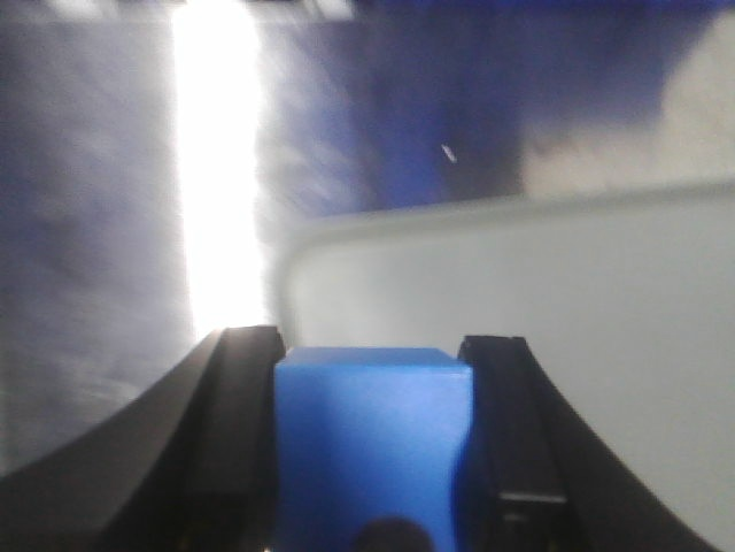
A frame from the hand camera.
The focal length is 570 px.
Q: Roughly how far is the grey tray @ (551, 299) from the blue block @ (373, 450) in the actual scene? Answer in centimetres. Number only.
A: 24.1
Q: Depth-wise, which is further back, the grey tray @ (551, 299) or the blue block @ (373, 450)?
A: grey tray
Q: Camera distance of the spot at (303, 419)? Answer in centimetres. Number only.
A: 9.2
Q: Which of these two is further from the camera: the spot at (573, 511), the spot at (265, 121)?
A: spot at (265, 121)
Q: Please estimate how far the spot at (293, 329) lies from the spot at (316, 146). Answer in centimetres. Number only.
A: 10.5
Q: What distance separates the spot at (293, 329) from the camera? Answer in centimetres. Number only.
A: 27.6
